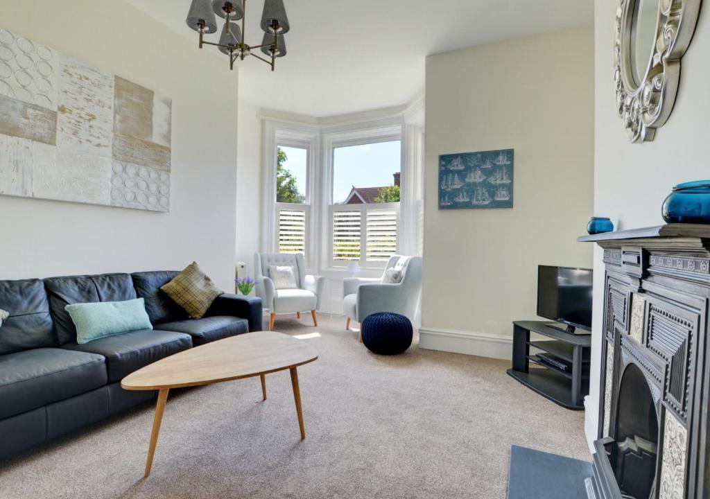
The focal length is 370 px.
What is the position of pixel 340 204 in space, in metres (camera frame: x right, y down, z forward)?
(-0.22, -0.71, 5.72)

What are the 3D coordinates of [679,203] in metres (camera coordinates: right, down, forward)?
(0.72, -0.10, 0.81)

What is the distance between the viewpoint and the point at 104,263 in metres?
2.94

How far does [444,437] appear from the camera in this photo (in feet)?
6.78

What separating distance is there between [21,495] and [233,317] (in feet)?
5.81

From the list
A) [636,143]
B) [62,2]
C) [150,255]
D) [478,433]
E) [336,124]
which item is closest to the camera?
[636,143]

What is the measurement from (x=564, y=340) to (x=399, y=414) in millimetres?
1283

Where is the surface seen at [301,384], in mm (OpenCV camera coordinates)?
(-406, 1032, 2814)

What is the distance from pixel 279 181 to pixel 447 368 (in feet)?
12.4

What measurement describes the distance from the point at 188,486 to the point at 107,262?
6.81 ft

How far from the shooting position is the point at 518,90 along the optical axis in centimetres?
355

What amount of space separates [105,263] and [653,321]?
3.43 metres

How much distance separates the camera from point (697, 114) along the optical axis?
98cm

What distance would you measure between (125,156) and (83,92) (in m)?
0.51

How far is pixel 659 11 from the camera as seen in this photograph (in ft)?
3.67

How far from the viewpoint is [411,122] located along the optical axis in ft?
16.7

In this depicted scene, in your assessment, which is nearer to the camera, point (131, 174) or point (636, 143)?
point (636, 143)

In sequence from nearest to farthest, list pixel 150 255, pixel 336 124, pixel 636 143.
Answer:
pixel 636 143 < pixel 150 255 < pixel 336 124

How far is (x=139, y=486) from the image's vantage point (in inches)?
63.1

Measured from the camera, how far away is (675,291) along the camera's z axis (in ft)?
3.05

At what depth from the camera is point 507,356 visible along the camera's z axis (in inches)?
140

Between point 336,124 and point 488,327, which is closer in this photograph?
point 488,327
